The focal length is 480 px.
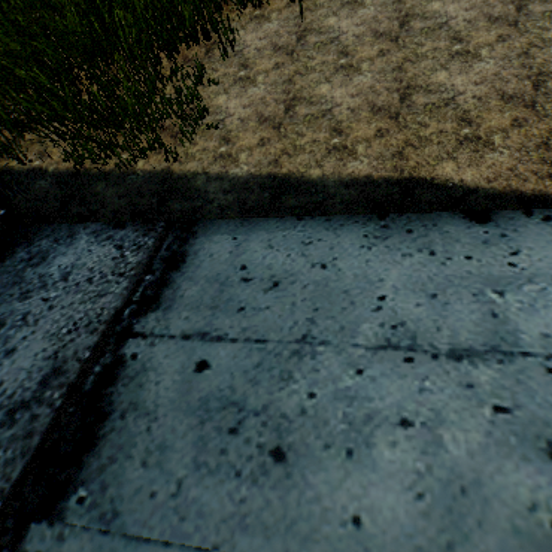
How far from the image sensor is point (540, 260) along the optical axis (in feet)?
9.31

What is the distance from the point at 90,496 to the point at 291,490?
0.96 m

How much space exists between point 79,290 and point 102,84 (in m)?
2.39

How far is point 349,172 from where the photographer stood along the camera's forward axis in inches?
145

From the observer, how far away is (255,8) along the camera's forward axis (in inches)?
198

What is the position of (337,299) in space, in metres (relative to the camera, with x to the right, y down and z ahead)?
(0.37, 0.13, 2.92)

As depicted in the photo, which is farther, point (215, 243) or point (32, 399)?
point (215, 243)

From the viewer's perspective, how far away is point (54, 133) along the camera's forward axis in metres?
4.56

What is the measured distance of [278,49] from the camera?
4.61 m

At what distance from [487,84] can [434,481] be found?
3.10 m

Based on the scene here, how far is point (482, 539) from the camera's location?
1918 mm

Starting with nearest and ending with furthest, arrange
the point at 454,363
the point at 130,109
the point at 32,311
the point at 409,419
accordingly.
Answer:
the point at 409,419 → the point at 454,363 → the point at 32,311 → the point at 130,109

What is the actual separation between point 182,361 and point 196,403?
1.00 feet

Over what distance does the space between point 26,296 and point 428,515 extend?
2.99 meters

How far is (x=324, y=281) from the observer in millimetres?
3051

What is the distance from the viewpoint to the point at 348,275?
120 inches

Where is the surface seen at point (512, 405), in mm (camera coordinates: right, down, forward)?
(1076, 577, 2259)

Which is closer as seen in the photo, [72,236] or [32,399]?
[32,399]

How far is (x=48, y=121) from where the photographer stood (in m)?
4.50

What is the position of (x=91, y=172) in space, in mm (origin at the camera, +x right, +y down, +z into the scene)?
(-1742, -990, 4403)

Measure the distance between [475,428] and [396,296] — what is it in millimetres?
869

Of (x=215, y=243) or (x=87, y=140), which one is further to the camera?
(x=87, y=140)

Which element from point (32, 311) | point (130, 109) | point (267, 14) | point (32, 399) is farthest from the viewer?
point (267, 14)
